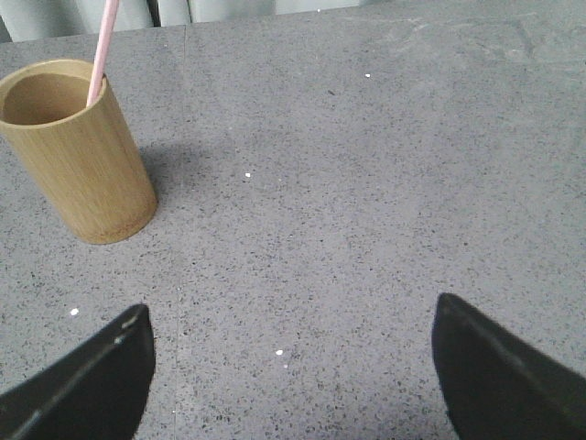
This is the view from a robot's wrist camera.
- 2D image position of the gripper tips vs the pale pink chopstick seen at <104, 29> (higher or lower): lower
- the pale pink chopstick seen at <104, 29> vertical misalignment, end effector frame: 76 mm up
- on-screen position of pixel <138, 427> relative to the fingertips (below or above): below
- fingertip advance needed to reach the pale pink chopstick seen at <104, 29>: 222 mm
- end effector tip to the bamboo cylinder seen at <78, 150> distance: 249 mm
